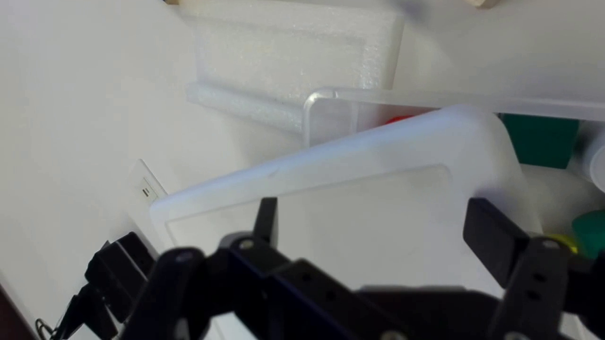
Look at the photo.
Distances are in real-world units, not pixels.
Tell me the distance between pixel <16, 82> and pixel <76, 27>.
It comes to 28.8cm.
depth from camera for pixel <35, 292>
Its depth is about 117.0cm.
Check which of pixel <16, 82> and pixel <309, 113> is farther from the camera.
My answer is pixel <16, 82>.
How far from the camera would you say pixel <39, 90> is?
Somewhere near 64.0cm.
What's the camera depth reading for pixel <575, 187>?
25.1cm, roughly.
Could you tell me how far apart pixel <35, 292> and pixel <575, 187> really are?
roughly 148.8cm
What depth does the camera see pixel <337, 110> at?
That's 24.0cm.
